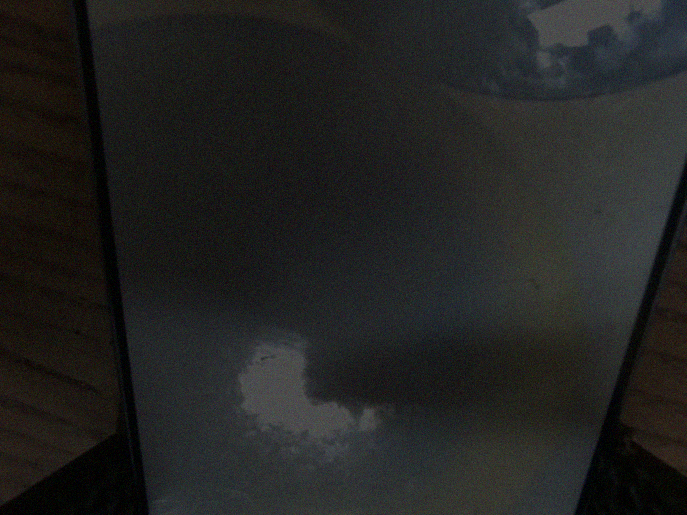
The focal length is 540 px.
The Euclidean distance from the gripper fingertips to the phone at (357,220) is 48 mm.
